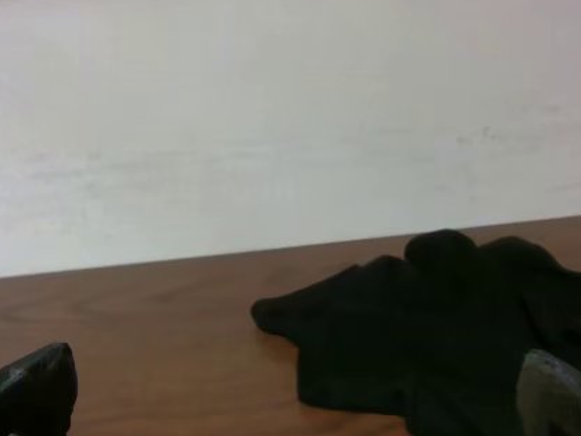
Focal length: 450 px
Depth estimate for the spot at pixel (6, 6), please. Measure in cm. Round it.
53
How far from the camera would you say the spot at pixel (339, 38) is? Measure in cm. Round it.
55
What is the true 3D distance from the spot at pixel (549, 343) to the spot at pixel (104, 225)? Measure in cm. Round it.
55
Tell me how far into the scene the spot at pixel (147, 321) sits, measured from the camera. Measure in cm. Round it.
50
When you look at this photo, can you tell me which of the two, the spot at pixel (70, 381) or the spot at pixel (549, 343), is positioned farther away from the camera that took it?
spot at pixel (549, 343)
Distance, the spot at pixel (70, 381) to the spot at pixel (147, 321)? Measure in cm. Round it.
43
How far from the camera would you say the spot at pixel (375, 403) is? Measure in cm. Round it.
35
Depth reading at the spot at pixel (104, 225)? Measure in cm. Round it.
63
